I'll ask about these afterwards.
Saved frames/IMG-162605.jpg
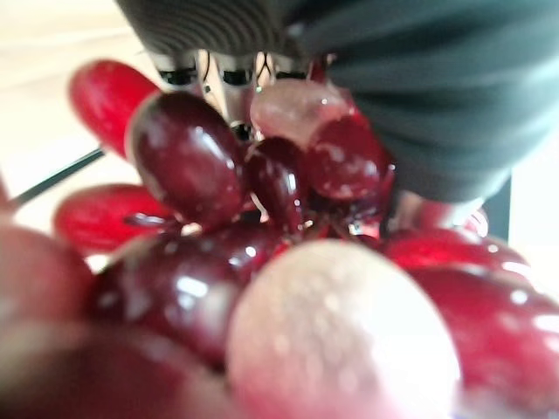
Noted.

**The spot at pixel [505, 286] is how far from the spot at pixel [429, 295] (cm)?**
2.0 cm

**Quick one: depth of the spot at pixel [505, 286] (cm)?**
7.6 cm

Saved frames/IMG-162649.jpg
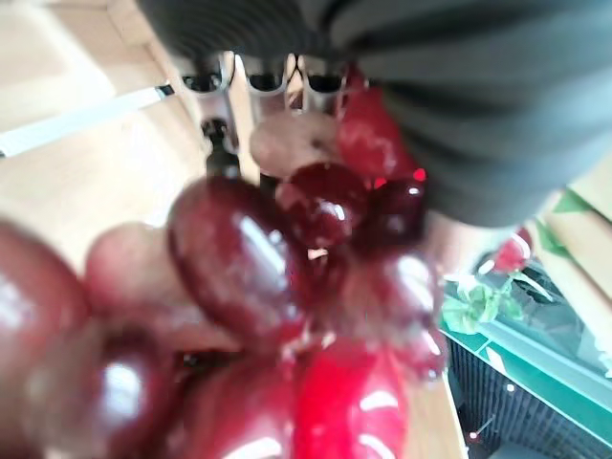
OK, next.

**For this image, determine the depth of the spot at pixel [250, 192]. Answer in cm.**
7.3 cm

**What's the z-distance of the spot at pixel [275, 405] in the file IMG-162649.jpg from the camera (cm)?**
6.8 cm

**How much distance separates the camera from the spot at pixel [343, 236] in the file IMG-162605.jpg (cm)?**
10.0 cm

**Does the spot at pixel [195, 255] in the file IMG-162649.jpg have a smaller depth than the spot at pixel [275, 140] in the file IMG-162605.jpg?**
yes

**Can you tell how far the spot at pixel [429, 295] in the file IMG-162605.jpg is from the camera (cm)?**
7.9 cm

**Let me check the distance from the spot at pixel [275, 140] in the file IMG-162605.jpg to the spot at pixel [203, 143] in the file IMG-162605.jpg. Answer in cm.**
2.7 cm

